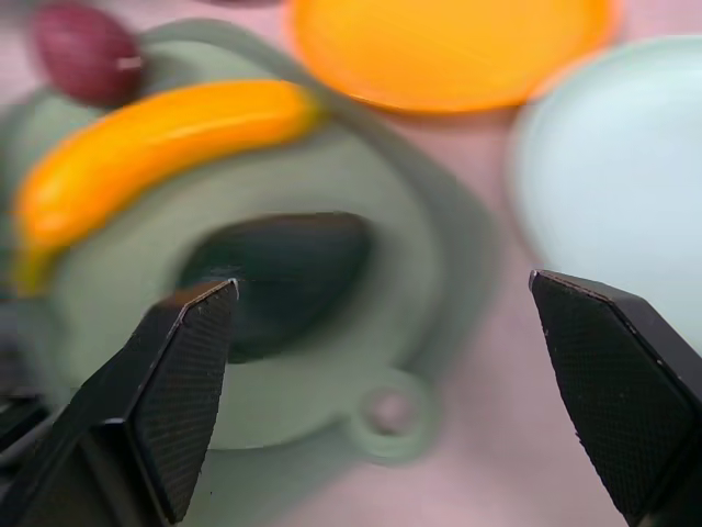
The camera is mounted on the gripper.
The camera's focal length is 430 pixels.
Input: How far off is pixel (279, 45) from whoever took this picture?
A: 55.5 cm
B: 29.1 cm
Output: B
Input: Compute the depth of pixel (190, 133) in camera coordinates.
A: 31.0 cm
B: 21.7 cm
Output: B
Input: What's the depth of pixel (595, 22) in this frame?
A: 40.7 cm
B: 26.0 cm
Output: B
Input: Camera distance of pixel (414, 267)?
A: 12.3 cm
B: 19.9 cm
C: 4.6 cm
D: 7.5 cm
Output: B
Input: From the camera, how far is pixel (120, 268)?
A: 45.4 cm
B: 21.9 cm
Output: B
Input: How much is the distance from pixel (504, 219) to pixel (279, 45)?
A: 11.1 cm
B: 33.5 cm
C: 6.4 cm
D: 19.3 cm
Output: D
